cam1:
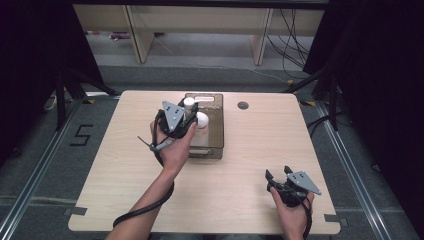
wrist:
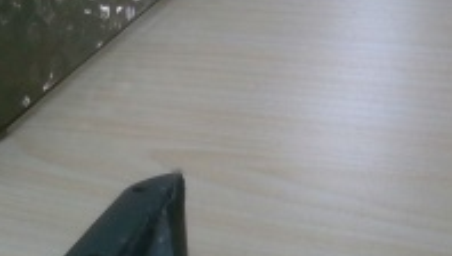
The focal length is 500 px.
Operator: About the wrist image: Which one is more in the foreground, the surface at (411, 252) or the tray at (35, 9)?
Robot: The surface at (411, 252).
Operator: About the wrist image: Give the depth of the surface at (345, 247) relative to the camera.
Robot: ~19.6 cm.
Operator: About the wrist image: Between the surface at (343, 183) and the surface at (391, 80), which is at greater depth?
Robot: The surface at (391, 80).
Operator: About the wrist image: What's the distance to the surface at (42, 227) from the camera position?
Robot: ~23.3 cm.
